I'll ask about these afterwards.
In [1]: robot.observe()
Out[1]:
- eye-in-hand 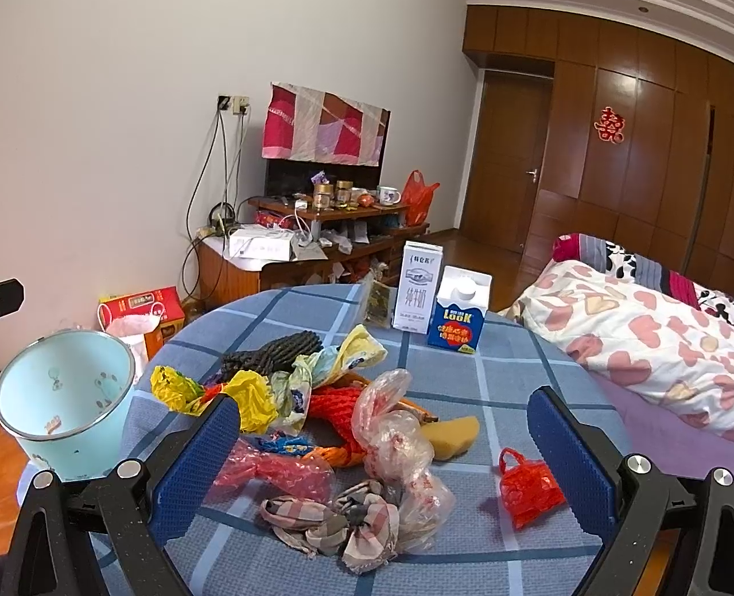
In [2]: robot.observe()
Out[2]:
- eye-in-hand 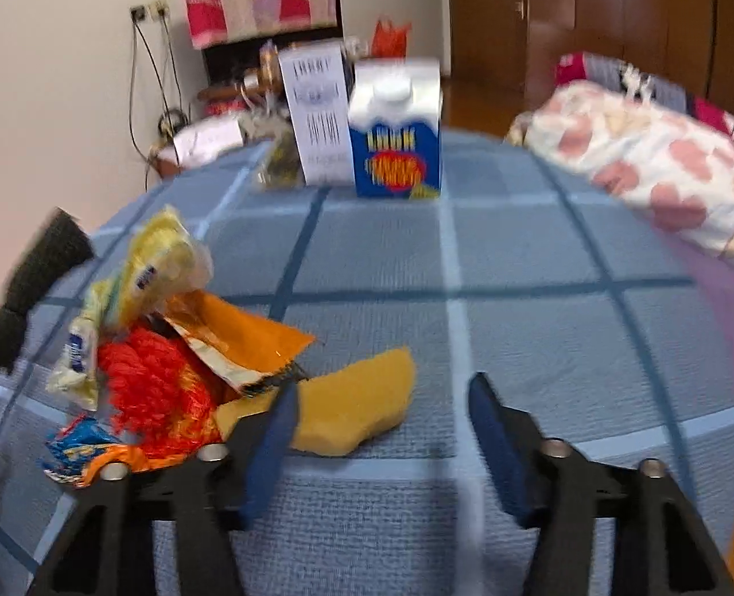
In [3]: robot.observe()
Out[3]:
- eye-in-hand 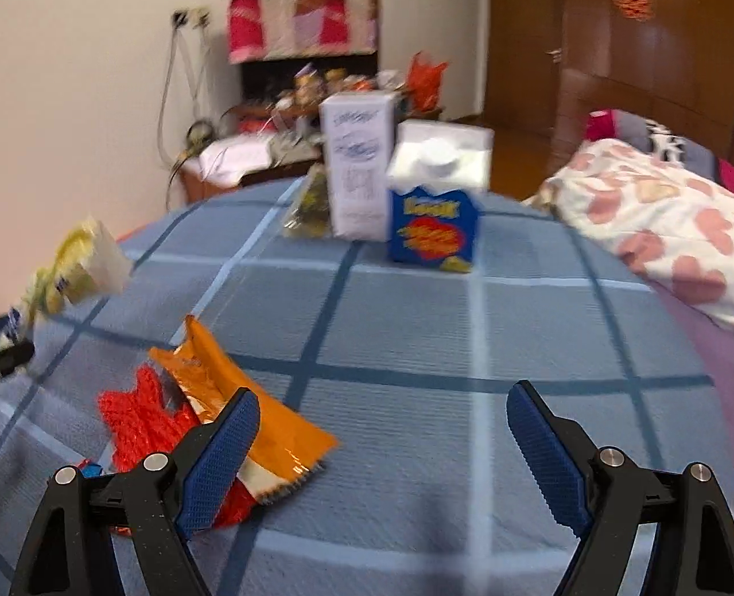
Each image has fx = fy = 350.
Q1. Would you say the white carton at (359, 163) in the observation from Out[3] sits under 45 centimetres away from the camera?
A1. Yes.

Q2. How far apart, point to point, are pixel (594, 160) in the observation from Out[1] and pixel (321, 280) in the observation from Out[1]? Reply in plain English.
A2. Straight-line distance, pixel (594, 160) in the observation from Out[1] to pixel (321, 280) in the observation from Out[1]: 274.3 centimetres.

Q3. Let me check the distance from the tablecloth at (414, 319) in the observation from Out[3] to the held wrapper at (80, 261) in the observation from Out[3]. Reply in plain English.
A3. The actual distance between the tablecloth at (414, 319) in the observation from Out[3] and the held wrapper at (80, 261) in the observation from Out[3] is close to 21.4 centimetres.

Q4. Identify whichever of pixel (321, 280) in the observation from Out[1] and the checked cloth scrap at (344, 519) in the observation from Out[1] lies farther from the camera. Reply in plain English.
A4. Of pixel (321, 280) in the observation from Out[1] and the checked cloth scrap at (344, 519) in the observation from Out[1], the more remote from the camera is pixel (321, 280) in the observation from Out[1].

